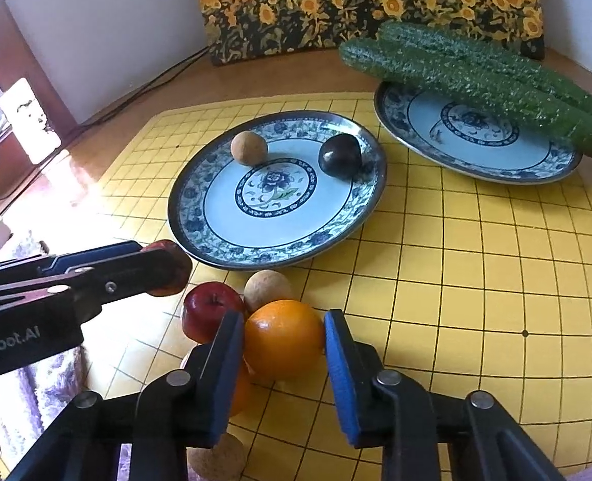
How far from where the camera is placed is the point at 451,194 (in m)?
0.178

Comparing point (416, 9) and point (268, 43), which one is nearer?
point (416, 9)

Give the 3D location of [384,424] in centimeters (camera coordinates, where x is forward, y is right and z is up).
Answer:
(6.5, 2.2, -4.5)

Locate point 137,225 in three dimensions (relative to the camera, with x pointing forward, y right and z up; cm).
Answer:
(22.6, -12.5, 1.1)

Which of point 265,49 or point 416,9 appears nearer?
point 416,9

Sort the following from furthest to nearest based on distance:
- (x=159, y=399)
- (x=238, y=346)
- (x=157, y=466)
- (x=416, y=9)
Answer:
(x=416, y=9) → (x=238, y=346) → (x=159, y=399) → (x=157, y=466)

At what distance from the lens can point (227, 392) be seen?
82 mm

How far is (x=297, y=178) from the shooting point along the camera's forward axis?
0.209 meters

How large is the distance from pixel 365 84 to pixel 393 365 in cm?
26.5

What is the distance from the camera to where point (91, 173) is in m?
0.316

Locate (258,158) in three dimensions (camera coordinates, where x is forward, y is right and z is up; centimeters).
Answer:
(21.6, -2.6, 5.8)

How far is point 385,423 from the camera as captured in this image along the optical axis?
0.215 ft

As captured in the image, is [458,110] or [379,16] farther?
[379,16]

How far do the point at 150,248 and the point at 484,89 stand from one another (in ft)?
0.762

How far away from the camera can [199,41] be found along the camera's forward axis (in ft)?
1.496

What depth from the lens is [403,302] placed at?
0.481ft

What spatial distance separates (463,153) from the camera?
18.8 cm

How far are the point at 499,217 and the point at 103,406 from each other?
0.206 m

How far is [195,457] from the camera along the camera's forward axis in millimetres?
102

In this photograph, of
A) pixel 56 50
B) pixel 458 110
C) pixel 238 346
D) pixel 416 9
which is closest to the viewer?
pixel 238 346

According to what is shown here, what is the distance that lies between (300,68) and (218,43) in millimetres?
157

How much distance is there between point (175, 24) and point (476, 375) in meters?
0.607

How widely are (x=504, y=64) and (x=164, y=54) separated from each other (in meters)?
0.524
